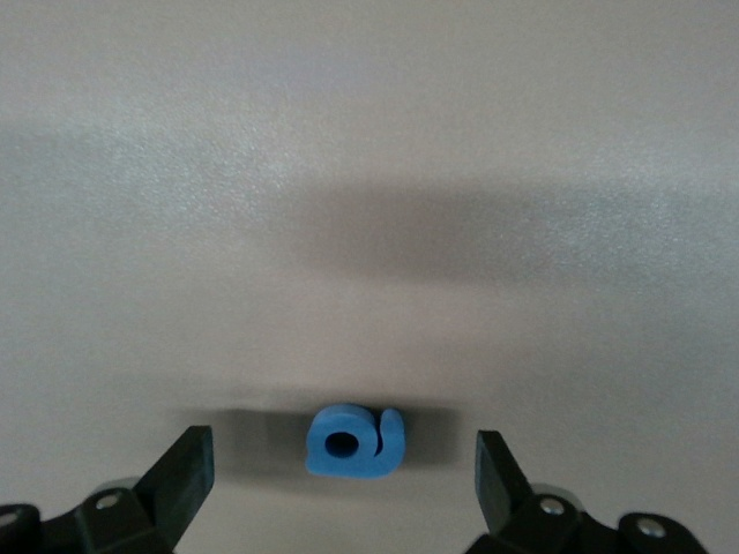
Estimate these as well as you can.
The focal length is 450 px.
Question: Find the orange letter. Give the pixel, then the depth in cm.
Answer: This image doesn't seem to have an orange letter in it.

